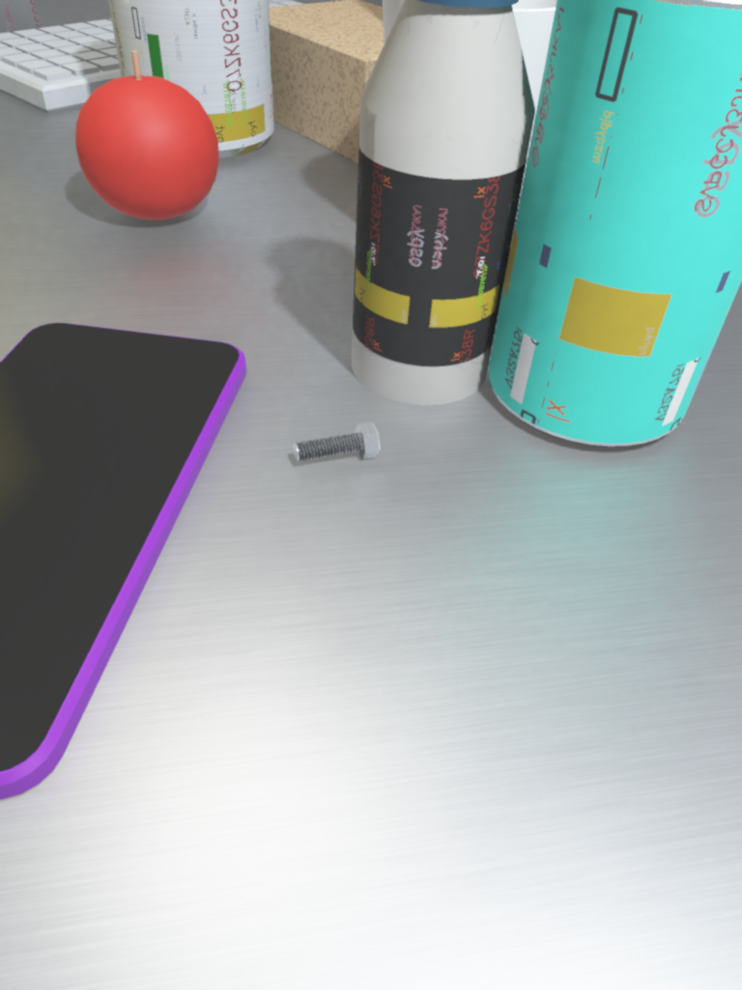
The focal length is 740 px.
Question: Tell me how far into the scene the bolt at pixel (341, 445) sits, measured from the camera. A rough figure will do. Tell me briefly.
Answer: 22 centimeters from the camera.

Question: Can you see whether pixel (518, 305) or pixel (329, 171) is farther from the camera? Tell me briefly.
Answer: Pixel (329, 171), I'd say.

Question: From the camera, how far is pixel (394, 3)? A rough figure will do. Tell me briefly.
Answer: Looks like 26 centimeters.

